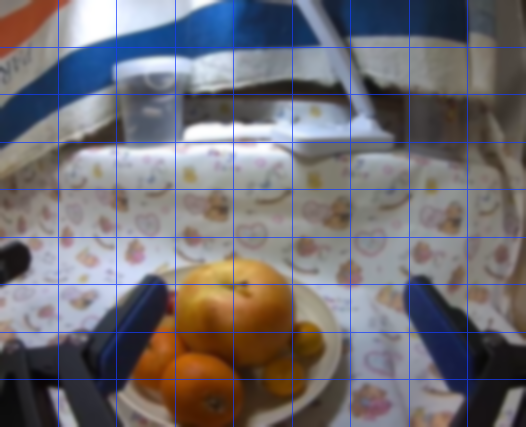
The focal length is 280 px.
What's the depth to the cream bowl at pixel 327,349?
About 7.6 in.

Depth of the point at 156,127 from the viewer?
About 12.2 in.

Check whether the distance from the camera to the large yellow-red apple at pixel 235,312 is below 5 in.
Nope.

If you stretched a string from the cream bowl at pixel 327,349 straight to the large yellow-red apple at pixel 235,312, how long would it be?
About 3.4 in.

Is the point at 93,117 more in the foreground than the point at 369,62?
Nope.

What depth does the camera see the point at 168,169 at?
About 11.9 in.

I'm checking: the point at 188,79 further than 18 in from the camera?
Nope.

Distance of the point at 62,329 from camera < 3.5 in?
Nope.

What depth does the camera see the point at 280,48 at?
About 12.9 in.

